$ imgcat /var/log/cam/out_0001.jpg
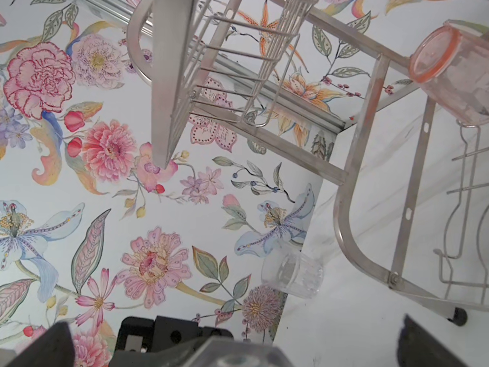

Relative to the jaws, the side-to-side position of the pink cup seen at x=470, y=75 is 22 centimetres right.
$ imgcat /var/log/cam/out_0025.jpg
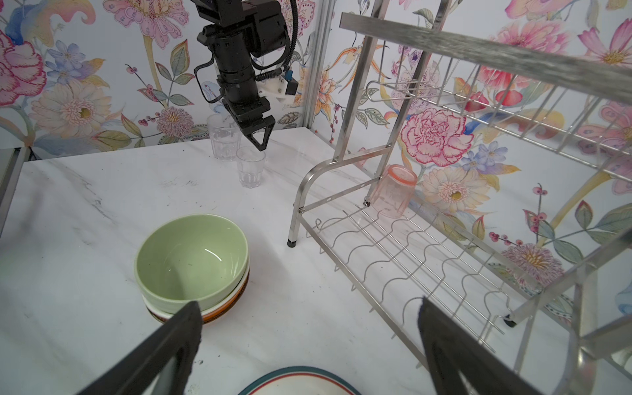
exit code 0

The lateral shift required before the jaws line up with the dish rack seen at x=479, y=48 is 11 centimetres right.
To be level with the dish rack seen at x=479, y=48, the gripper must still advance 10 centimetres.
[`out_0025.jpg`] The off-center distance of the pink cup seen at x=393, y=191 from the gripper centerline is 17 centimetres right.
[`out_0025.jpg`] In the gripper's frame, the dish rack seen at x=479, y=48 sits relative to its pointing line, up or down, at 10 centimetres up.
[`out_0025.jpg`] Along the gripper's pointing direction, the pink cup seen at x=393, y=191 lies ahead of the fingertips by 30 centimetres.
